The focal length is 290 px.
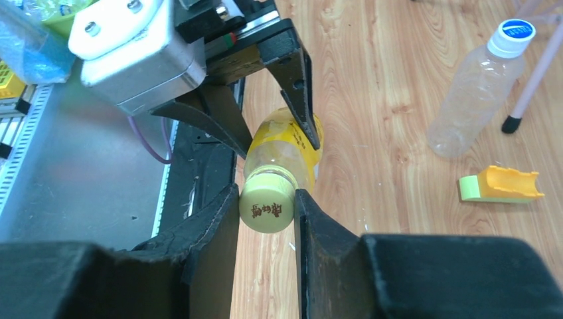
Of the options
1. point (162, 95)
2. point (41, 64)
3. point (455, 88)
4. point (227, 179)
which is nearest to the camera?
point (162, 95)

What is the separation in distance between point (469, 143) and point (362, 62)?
237 mm

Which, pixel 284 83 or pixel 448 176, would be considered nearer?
pixel 284 83

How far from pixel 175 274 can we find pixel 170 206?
0.46 m

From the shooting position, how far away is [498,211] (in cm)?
39.5

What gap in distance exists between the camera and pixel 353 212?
1.413ft

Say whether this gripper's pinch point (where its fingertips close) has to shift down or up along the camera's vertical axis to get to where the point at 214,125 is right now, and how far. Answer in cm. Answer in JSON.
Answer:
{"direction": "up", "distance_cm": 4.1}

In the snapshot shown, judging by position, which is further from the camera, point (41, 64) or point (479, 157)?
point (41, 64)

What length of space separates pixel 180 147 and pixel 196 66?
1.465ft

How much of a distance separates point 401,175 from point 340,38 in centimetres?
30.1

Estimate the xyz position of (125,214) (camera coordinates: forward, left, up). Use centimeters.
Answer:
(49.8, 26.9, -9.9)

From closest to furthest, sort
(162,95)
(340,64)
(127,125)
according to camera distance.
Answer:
(162,95), (340,64), (127,125)

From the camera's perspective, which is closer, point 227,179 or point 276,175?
point 276,175

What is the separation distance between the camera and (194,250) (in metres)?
0.08

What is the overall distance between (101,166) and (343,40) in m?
0.54

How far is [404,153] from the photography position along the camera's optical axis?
451 mm

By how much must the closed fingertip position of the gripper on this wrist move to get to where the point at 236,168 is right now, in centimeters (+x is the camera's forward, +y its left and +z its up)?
(34.7, 6.7, 0.0)

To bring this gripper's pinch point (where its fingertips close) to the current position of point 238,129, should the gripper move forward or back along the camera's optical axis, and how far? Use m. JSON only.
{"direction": "forward", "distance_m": 0.088}

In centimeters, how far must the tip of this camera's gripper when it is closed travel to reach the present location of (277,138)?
5.5

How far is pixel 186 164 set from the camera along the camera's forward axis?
51.3 centimetres

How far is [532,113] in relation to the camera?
0.44 metres

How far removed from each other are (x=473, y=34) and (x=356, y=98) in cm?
24.6

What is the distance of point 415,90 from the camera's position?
1.610 feet

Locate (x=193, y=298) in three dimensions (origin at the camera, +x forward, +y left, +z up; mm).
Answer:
(75, 23, -37)

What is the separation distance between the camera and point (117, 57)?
0.10 m

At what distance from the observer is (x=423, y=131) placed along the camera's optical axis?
46.0cm

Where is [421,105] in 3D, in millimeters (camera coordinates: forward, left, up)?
(478, -240, 89)
